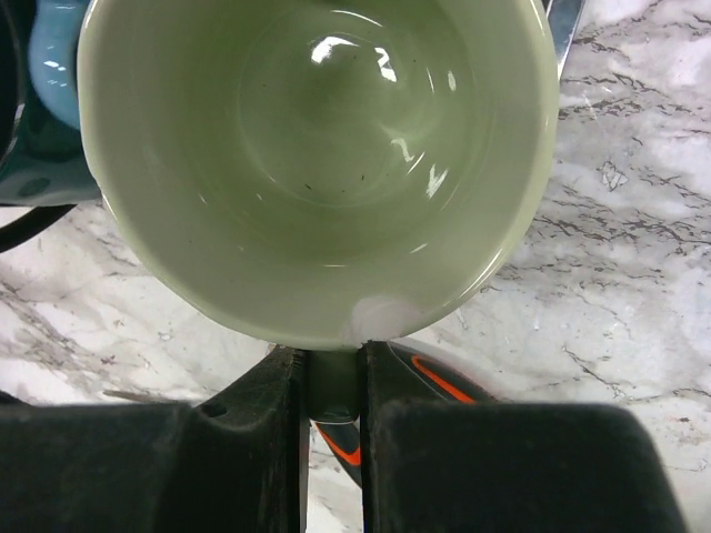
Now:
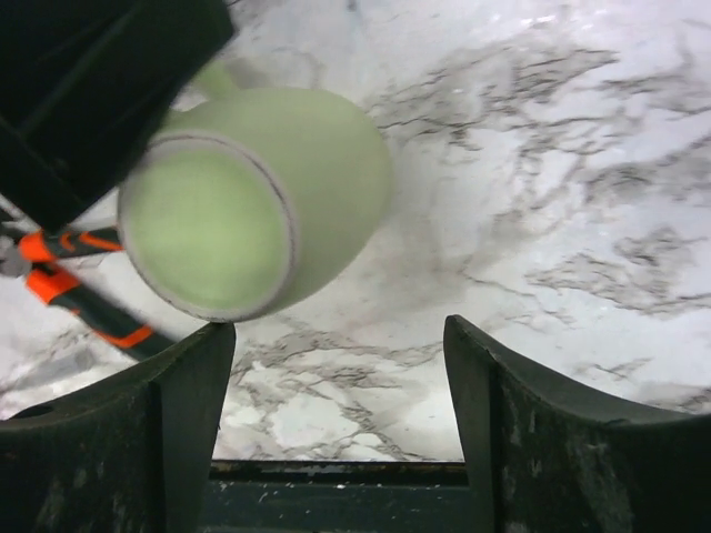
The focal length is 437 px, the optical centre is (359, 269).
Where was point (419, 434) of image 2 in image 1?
out of view
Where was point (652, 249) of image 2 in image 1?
out of view
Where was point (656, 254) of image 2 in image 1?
out of view
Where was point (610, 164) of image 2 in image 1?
out of view
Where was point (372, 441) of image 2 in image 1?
out of view
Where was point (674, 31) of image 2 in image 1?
out of view
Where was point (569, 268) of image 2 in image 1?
out of view
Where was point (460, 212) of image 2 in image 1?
out of view
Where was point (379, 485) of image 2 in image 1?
out of view
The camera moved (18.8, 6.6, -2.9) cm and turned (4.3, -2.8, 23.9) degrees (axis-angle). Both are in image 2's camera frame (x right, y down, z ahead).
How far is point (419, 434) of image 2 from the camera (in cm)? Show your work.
Match in image 1: out of view, so can't triangulate
Depth by eye ~ 25.8 cm
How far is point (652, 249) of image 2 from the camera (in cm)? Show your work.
Match in image 1: out of view, so can't triangulate
Depth by eye ~ 19.6 cm
